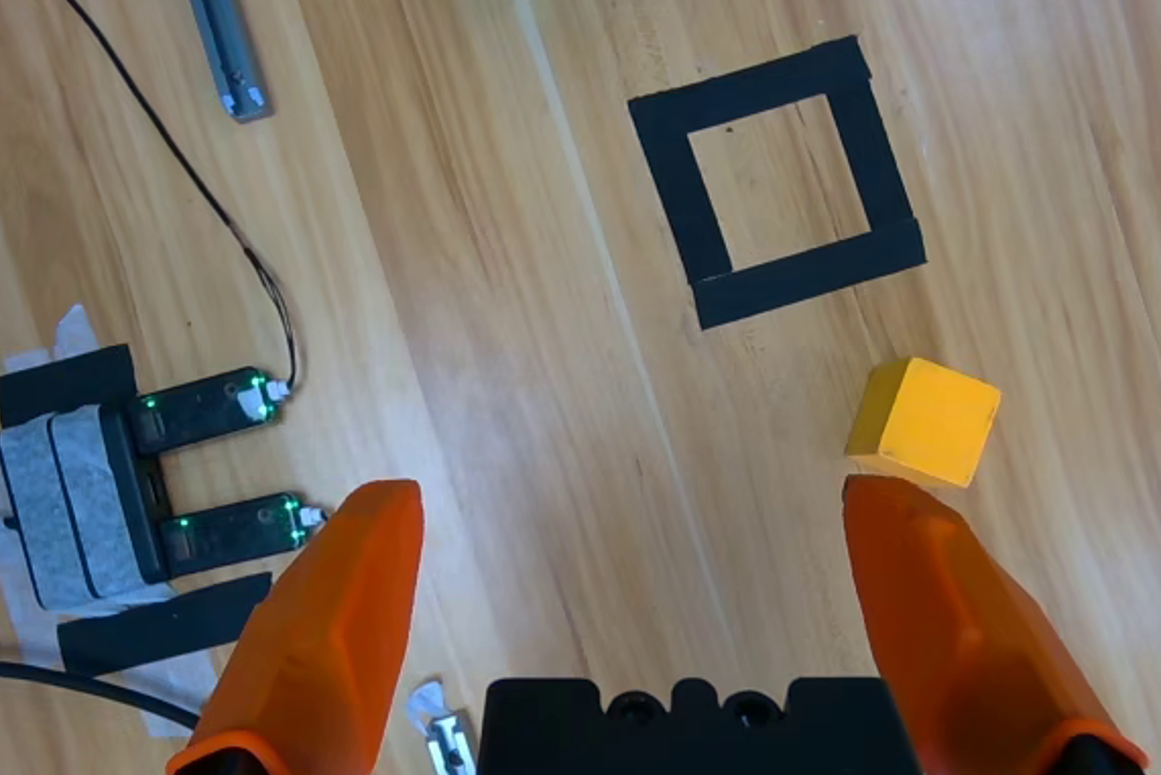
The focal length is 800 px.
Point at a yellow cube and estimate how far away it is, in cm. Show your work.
Pixel: (928, 420)
Opposite edges: (862, 399), (985, 442)
Size in the image = sqrt((985 - 862)^2 + (442 - 399)^2) = 130 px
Actual size ≈ 5.0 cm
Depth = focal length * actual size / size in the image = 800 * 5.0 / 130 = 30.8 cm
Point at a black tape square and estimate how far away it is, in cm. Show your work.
Pixel: (684, 200)
Opposite edges: (744, 67), (813, 297)
Size in the image = sqrt((813 - 744)^2 + (297 - 67)^2) = 240 px
Actual size ≈ 10.2 cm
Depth = focal length * actual size / size in the image = 800 * 10.2 / 240 = 34.0 cm
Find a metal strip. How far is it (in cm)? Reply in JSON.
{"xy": [228, 39], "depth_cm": 31.4}
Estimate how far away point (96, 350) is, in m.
0.323
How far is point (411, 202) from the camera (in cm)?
33.0
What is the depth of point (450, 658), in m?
0.331
